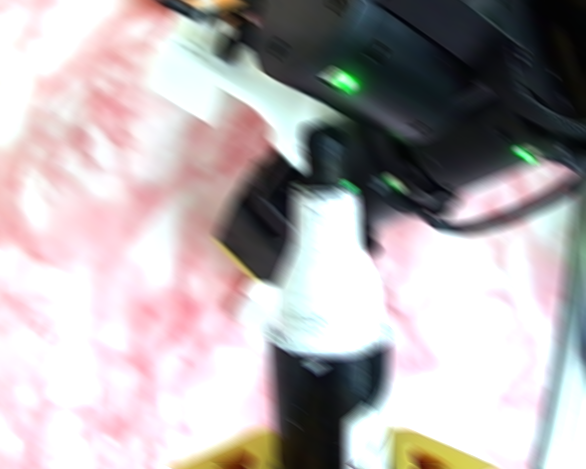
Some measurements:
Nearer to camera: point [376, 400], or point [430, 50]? Point [376, 400]
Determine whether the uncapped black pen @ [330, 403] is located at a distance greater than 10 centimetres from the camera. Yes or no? No
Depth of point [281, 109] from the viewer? About 24.4 centimetres
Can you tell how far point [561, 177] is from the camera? About 44.2 centimetres
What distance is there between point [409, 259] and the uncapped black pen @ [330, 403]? About 32.6 centimetres
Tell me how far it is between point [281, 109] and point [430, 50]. About 9.2 centimetres
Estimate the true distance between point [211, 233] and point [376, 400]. About 29.8 centimetres
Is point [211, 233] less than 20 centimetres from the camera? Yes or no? No
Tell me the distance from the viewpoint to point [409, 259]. About 38.3 centimetres
